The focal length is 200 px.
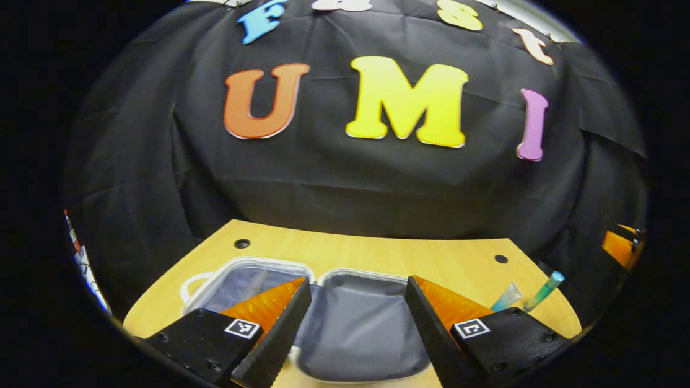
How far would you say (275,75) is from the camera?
50.3 centimetres

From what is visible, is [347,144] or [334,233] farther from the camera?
[334,233]

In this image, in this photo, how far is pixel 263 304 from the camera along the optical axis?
3.98 inches

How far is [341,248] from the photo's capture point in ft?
1.850

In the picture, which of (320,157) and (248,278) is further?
(320,157)

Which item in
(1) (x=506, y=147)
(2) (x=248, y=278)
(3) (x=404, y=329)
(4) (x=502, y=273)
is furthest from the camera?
(1) (x=506, y=147)

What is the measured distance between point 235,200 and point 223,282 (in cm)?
40.0

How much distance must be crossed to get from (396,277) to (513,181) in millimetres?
555

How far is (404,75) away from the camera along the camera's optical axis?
45.2 cm

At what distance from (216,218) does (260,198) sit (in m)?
0.267

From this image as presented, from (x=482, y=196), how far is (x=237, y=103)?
894 mm

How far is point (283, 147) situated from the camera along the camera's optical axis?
56.7cm

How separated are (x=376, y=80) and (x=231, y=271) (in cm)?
64.7

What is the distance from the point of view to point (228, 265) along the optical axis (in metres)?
0.344

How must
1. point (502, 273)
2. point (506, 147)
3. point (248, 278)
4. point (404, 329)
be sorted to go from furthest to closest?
1. point (506, 147)
2. point (502, 273)
3. point (248, 278)
4. point (404, 329)

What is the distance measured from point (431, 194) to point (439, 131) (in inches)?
8.47

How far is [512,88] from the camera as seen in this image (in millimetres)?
395

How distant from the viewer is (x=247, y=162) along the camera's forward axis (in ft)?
1.940

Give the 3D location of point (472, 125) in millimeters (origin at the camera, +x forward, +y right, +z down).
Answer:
(468, 371, -236)

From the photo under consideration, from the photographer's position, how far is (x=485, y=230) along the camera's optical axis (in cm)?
58.6

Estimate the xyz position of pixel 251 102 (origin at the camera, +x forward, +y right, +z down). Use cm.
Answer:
(53.5, -31.2, -33.7)

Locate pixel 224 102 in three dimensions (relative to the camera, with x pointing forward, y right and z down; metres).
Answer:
(0.539, -0.437, -0.366)

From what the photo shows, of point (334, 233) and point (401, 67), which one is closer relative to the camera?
point (401, 67)
